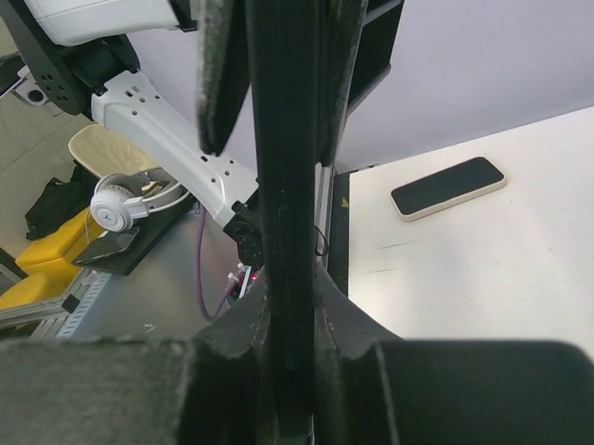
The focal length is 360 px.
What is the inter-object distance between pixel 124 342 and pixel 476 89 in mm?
722

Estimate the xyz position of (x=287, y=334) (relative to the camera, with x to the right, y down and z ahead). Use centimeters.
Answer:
(-0.3, 2.7, 9.3)

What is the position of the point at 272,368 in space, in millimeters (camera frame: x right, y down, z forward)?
(-7, 37, 95)

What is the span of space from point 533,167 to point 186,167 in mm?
456

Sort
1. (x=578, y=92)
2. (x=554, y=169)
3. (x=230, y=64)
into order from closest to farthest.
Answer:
(x=230, y=64)
(x=554, y=169)
(x=578, y=92)

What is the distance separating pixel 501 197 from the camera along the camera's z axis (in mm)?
475

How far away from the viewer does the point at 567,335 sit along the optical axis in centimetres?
32.0

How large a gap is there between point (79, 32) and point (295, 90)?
0.347 metres

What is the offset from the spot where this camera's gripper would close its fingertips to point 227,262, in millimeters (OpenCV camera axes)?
(-117, 42, 462)

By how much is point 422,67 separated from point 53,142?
9.255 ft

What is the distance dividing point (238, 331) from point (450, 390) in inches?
2.20

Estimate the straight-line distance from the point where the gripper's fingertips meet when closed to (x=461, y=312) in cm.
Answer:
29.4

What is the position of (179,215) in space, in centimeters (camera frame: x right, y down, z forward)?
(-25.8, -2.6, 78.7)

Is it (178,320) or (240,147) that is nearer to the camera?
(178,320)

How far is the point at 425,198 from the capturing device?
1.688 ft

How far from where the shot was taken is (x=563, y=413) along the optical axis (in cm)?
3.0

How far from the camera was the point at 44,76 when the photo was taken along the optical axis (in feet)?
1.174

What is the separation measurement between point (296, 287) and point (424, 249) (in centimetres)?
40.8

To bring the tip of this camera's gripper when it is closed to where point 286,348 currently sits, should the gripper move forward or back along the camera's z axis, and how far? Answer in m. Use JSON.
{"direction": "back", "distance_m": 0.055}

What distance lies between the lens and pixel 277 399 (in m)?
0.102

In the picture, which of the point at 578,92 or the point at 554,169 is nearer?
the point at 554,169

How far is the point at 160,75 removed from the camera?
655mm

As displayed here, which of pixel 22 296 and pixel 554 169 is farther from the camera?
pixel 22 296

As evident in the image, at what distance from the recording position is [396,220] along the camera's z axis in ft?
1.714

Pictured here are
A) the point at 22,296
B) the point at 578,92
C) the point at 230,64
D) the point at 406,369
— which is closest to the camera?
the point at 406,369

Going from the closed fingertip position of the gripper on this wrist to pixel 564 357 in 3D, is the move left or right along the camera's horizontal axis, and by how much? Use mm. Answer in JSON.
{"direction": "right", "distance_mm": 25}

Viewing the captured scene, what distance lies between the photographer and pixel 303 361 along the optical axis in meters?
0.097
